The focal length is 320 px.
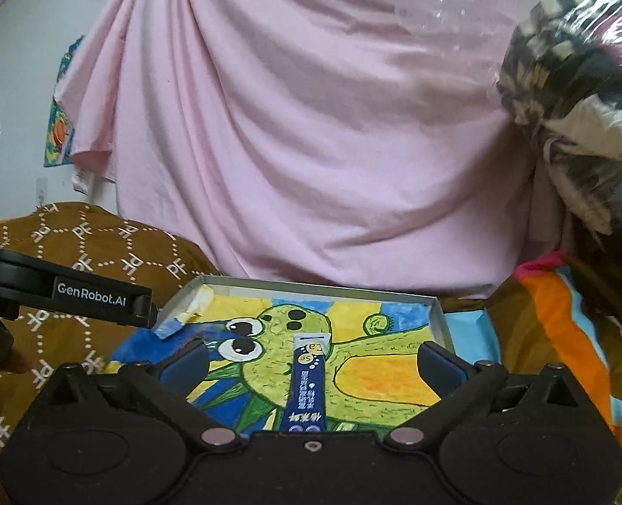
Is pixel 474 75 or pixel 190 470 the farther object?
pixel 474 75

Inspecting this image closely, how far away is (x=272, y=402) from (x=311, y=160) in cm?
35.6

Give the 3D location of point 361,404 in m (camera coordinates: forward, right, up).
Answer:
(0.292, 0.050, -0.151)

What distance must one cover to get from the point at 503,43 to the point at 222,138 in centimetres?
52.3

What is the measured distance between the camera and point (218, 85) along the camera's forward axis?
1.697 feet

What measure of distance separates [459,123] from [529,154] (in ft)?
0.460

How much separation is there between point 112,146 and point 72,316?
0.435 metres

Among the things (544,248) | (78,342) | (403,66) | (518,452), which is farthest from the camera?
(403,66)

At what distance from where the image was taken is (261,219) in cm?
49.2

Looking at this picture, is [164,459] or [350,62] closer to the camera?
[164,459]

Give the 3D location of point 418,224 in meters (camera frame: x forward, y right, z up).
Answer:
(0.473, 0.164, 0.044)

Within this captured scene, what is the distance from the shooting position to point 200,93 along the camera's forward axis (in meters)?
0.509

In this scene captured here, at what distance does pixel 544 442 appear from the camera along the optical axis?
0.043 meters

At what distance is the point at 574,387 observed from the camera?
60mm

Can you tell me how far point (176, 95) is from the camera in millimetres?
474

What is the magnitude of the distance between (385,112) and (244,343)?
1.327 feet

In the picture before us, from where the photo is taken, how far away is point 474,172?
0.445 meters

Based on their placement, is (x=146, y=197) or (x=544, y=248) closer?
(x=544, y=248)

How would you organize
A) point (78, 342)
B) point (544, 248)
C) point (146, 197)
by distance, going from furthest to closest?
point (146, 197) → point (544, 248) → point (78, 342)

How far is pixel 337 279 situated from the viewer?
47.0 centimetres

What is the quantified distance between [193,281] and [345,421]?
305 millimetres

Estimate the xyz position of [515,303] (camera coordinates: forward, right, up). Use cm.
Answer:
(34.9, 26.2, -6.2)

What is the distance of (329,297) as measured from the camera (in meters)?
0.456
